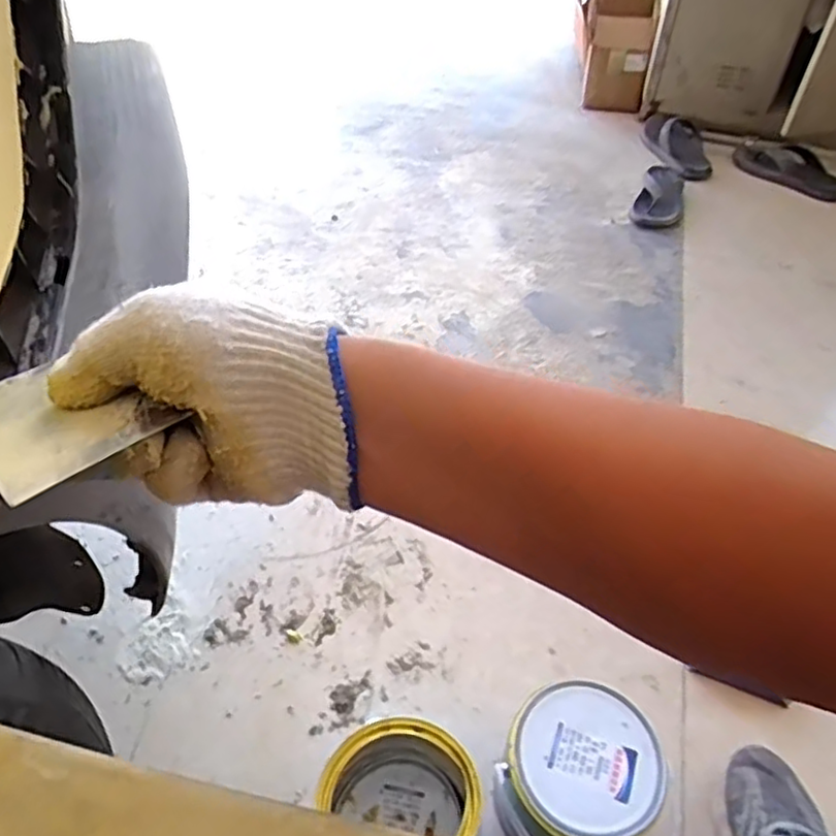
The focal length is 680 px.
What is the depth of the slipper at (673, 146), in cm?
161.8
